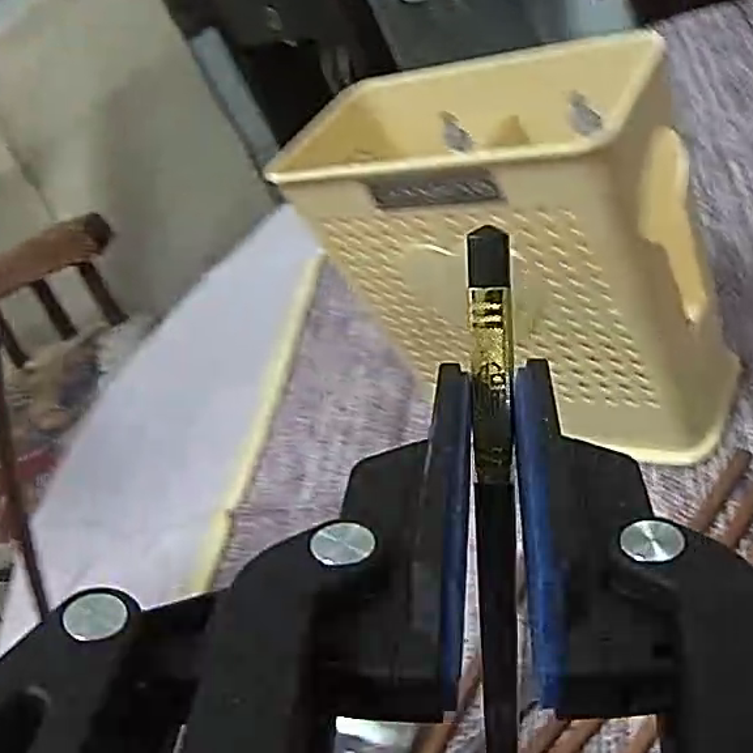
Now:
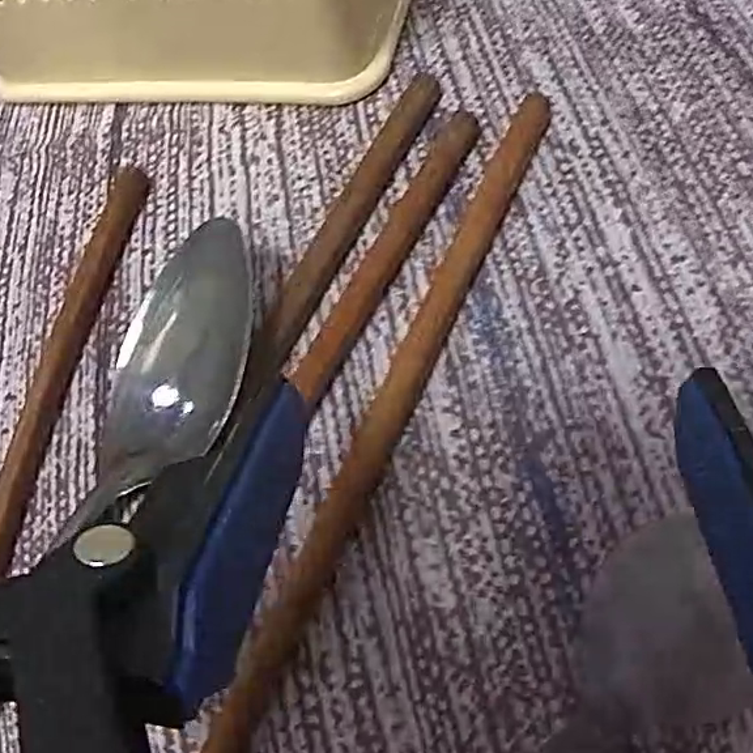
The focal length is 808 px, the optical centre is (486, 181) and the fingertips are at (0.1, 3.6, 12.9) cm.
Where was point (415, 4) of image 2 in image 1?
[740, 385]
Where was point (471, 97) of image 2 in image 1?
out of view
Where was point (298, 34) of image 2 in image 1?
[657, 426]
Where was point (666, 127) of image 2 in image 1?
out of view
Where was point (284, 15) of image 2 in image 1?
[648, 416]
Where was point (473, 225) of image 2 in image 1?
out of view
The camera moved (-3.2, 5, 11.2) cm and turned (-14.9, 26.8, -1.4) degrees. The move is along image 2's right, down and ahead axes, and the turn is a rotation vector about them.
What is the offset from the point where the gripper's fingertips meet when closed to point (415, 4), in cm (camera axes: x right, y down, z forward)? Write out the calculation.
In image 1: (740, 385)
Lens distortion: too large to triangulate
Depth by eye: about 23.0 cm
Right of the camera = (x - centre x) * depth / focal length = (415 - 486) * 23.0 / 808 = -2.0 cm
Down from the camera = (y - centre y) * depth / focal length = (4 - 181) * 23.0 / 808 = -5.0 cm
Offset = (right, down, depth) - fingertips = (-2.0, -5.0, 23.0) - (0.1, 3.6, 12.9) = (-2.1, -8.6, 10.1) cm
Between the fingers? no
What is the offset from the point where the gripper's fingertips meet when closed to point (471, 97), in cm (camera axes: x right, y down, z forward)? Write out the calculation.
In image 1: out of view, so can't triangulate
Depth by eye: about 20.2 cm
Right of the camera = (x - centre x) * depth / focal length = (471 - 486) * 20.2 / 808 = -0.4 cm
Down from the camera = (y - centre y) * depth / focal length = (97 - 181) * 20.2 / 808 = -2.1 cm
Offset = (right, down, depth) - fingertips = (-0.4, -2.1, 20.2) - (0.1, 3.6, 12.9) = (-0.5, -5.7, 7.3) cm
Between the fingers? no
